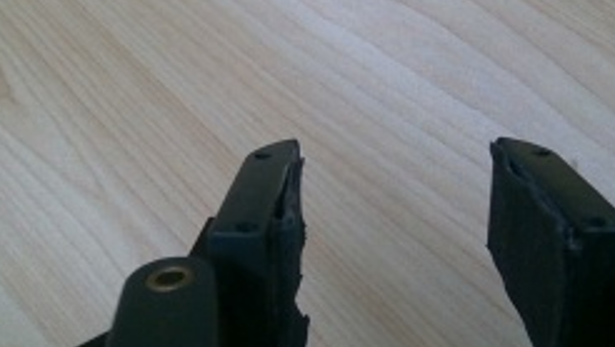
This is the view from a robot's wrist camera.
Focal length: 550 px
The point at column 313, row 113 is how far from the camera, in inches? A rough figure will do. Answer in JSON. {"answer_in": 7}
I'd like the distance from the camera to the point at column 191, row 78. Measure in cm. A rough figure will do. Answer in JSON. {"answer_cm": 18}
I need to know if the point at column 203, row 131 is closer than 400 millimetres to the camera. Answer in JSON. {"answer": true}
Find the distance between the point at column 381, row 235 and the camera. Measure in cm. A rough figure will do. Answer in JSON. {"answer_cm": 16}
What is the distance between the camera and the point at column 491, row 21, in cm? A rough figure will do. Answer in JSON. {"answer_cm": 17}
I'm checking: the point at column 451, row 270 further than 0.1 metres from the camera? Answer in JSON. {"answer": true}
